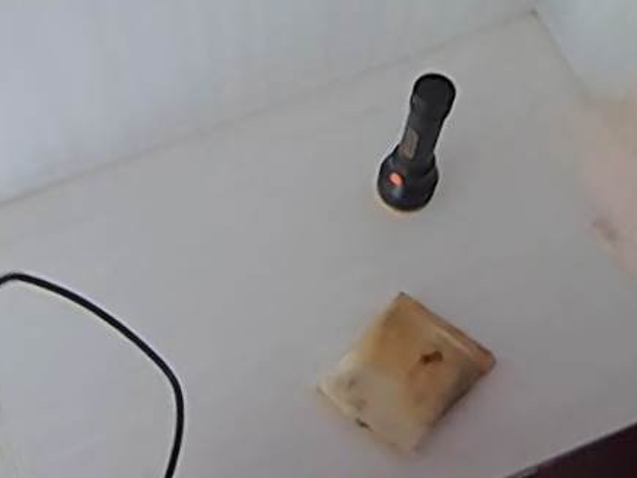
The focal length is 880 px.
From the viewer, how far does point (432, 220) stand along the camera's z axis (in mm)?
744

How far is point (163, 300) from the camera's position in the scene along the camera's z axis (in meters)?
0.746

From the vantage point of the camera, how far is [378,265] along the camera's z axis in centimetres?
74.0

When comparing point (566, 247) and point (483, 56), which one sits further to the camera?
point (483, 56)

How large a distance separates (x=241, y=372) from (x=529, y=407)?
0.234 meters

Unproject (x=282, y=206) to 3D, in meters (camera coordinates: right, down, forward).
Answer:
(-0.032, -0.028, 0.757)

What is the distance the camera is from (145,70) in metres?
0.662

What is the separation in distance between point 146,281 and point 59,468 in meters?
0.169

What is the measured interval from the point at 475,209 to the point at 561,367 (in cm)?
14.6

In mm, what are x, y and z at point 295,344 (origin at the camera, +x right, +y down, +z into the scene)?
(-20, 89, 736)

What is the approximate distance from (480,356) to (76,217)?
353 mm

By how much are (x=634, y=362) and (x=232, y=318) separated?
1.062 ft

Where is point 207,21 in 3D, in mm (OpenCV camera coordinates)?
(-82, -162, 647)

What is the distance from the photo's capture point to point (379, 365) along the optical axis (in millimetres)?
677

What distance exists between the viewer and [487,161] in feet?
2.475

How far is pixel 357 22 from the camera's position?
721mm

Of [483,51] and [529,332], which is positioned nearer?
[529,332]

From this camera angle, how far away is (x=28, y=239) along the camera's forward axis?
0.729 metres

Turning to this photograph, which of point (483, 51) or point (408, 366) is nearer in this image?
point (408, 366)

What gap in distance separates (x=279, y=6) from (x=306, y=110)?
12.1 centimetres

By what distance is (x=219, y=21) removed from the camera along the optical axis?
25.69 inches
